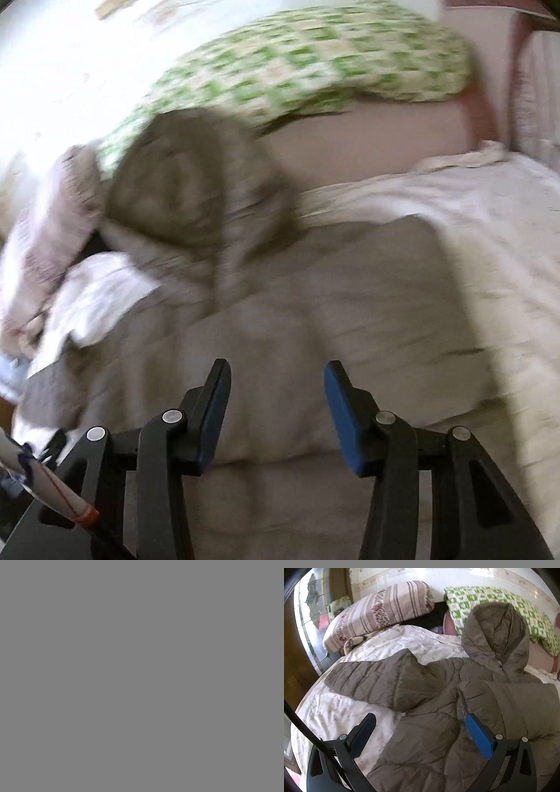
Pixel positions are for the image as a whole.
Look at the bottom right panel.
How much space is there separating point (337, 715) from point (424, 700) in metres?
0.23

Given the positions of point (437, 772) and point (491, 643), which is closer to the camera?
point (437, 772)

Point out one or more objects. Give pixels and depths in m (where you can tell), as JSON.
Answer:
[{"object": "white patterned quilt", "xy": [327, 714]}, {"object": "grey-brown hooded puffer jacket", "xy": [425, 740], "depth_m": 0.143}, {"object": "black cable", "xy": [310, 731]}, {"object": "green checked pillow", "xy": [495, 594]}, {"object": "striped pillow", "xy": [381, 611], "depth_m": 0.404}]

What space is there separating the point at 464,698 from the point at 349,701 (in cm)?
27.8

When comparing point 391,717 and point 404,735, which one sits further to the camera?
point 391,717

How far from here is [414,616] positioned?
1.537 feet

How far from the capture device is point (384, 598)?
38.7 cm

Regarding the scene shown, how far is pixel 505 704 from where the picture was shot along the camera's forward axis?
0.15 m

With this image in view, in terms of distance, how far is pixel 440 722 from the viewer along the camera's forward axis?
0.17 m

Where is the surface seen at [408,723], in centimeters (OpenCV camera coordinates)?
(-2.2, 6.8, 17.1)

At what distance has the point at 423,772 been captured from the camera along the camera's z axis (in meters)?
0.11

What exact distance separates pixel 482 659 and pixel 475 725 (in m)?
0.28

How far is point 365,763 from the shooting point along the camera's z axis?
5.13 inches

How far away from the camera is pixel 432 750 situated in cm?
13.2

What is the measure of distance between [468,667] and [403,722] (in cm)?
22.3

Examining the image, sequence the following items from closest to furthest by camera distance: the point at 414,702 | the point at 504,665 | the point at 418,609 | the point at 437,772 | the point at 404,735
the point at 437,772 < the point at 404,735 < the point at 414,702 < the point at 504,665 < the point at 418,609

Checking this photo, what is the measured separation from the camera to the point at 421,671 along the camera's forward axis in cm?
25.1

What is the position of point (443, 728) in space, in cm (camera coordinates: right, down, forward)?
(3.5, 7.3, 15.6)
